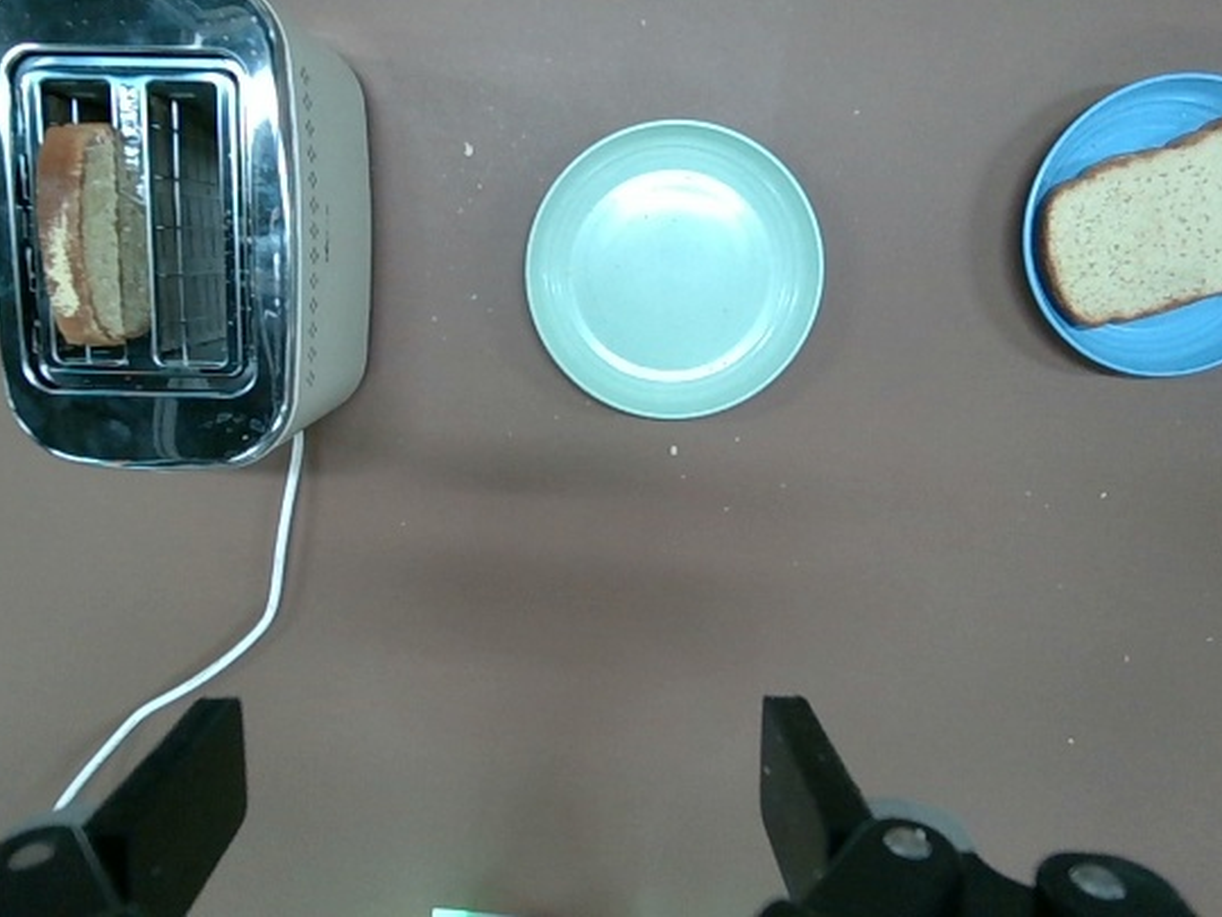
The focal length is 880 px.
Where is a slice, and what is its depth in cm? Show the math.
Position in the image: (1155, 232)
Edges: (1129, 154), (1171, 309)
Size in the image = sqrt((1171 - 1129)^2 + (309 - 154)^2) = 161 px
Actual size ≈ 10.8 cm
Distance = focal length * actual size / size in the image = 880 * 10.8 / 161 = 59.0 cm
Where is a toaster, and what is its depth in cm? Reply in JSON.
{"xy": [234, 112], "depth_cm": 42.0}
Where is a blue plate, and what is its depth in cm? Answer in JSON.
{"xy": [1195, 338], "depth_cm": 59.6}
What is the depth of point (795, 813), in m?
0.127
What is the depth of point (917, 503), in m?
0.632
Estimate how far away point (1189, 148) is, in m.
0.574
